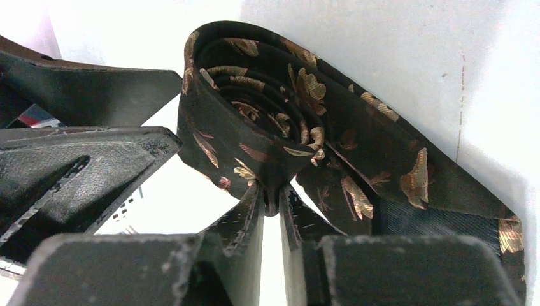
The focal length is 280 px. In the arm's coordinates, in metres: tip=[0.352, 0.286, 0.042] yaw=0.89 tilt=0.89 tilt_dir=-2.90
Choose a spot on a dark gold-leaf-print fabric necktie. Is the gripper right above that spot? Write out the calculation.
Dark gold-leaf-print fabric necktie: at (280, 120)
Spot straight below the gripper: (308, 167)
Gap right in the image ≈ -0.003 m
Gap up in the image ≈ 0.034 m
Image right, in the arm's axes = (cos(yaw), sin(yaw)) = (cos(0.89), sin(0.89)) = (0.629, 0.777)
Image up, in the arm's axes = (-sin(yaw), cos(yaw)) = (-0.777, 0.629)
Move = gap right × image right + gap up × image up = -0.003 × (0.629, 0.777) + 0.034 × (-0.777, 0.629) = (-0.028, 0.019) m
New position = tip + move = (0.352, 0.286) + (-0.028, 0.019) = (0.324, 0.305) m
Length of the move = √((-0.028)² + 0.019²) = 0.034 m
Lined up (within 0.02 m)? 0.034 ≥ 0.02, so no
